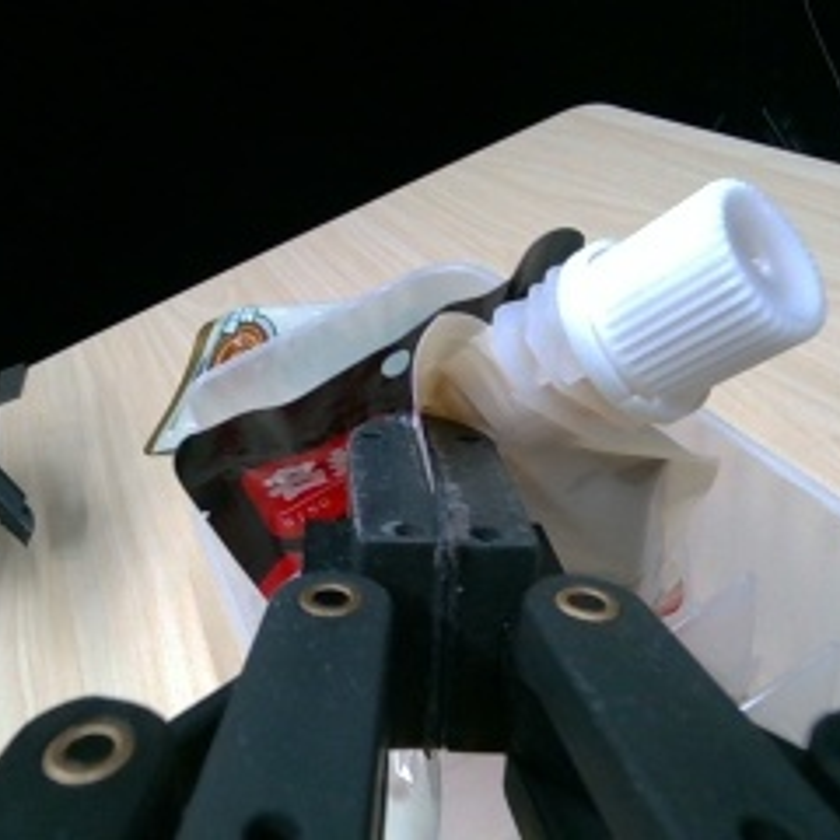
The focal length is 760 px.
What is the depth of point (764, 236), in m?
0.084
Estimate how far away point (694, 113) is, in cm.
124.2
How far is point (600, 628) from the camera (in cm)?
6.7
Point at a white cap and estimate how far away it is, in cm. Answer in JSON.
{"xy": [687, 302], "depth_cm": 8.2}
